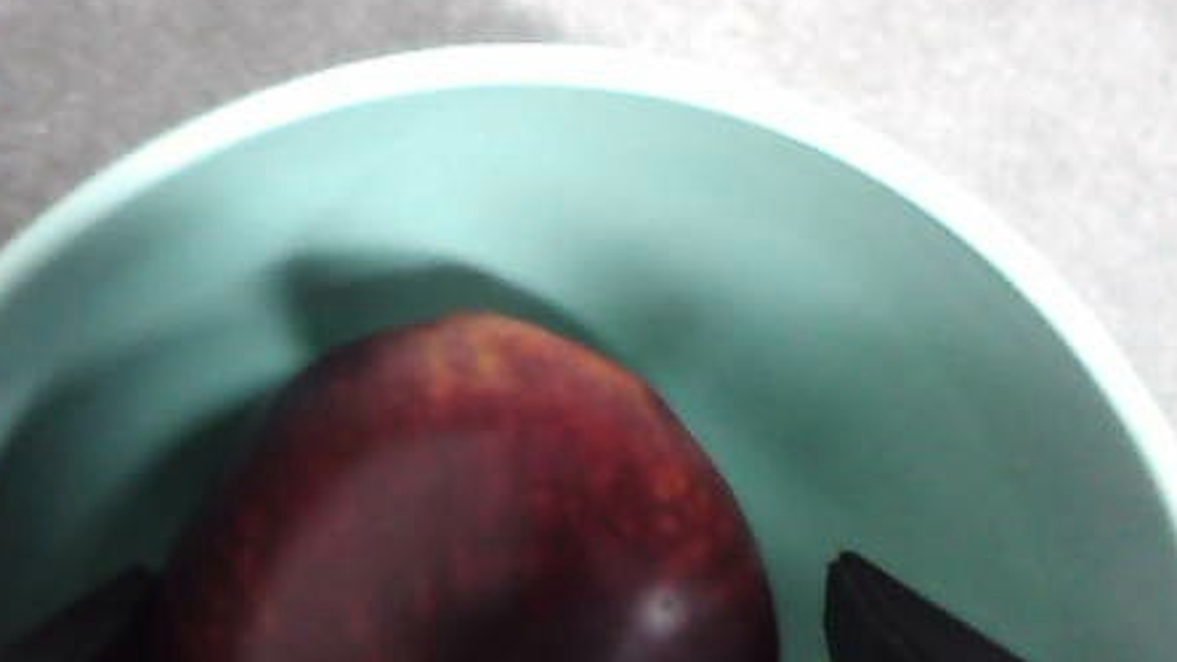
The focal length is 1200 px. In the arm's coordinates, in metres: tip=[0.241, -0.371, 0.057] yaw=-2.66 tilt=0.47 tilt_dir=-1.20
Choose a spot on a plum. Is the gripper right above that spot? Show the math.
Plum: at (466, 634)
Spot straight below the gripper: (507, 595)
Error right in the picture ≈ -0.004 m
Error up in the picture ≈ 0.000 m
Picture right, in the arm's axes = (cos(yaw), sin(yaw)) = (cos(-2.66), sin(-2.66)) = (-0.886, -0.463)
Picture up, in the arm's axes = (-sin(yaw), cos(yaw)) = (0.463, -0.886)
Move = error right × picture right + error up × picture up = -0.004 × (-0.886, -0.463) + 0.000 × (0.463, -0.886) = (0.004, 0.002) m
Target = tip + move = (0.241, -0.371) + (0.004, 0.002) = (0.245, -0.369) m
Length of the move = √(0.004² + 0.002²) = 0.004 m
Lined up (within 0.02 m)? 0.004 < 0.02, so yes
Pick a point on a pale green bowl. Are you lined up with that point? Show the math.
Pale green bowl: at (506, 70)
Spot straight below the gripper: (507, 595)
Error right in the picture ≈ -0.002 m
Error up in the picture ≈ 0.046 m
Picture right, in the arm's axes = (cos(yaw), sin(yaw)) = (cos(-2.66), sin(-2.66)) = (-0.886, -0.463)
Picture up, in the arm's axes = (-sin(yaw), cos(yaw)) = (0.463, -0.886)
Move = error right × picture right + error up × picture up = -0.002 × (-0.886, -0.463) + 0.046 × (0.463, -0.886) = (0.023, -0.040) m
Target = tip + move = (0.241, -0.371) + (0.023, -0.040) = (0.264, -0.411) m
Length of the move = √(0.023² + (-0.040)²) = 0.046 m
Lined up (within 0.02 m)? 0.046 ≥ 0.02, so no
